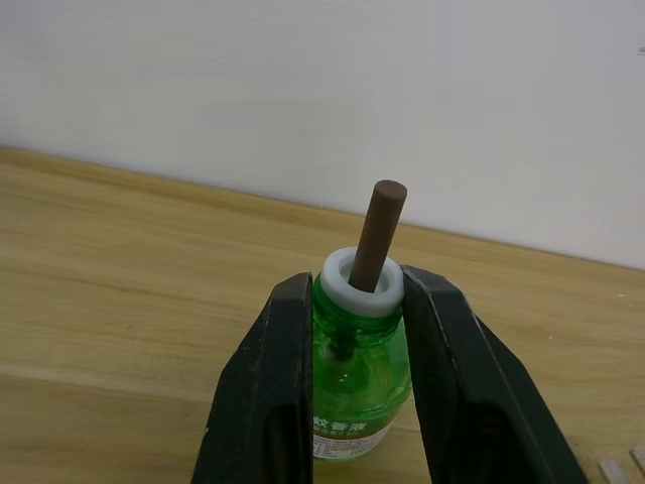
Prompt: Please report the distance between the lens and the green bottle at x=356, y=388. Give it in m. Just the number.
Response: 0.096

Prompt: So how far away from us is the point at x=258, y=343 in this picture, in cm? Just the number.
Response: 6.9

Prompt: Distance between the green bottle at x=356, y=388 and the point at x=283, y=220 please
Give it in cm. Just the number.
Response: 12.8

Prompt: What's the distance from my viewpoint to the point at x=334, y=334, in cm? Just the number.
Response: 9.1

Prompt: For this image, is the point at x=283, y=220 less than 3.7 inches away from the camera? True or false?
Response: false

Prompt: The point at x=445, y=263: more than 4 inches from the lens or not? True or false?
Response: true

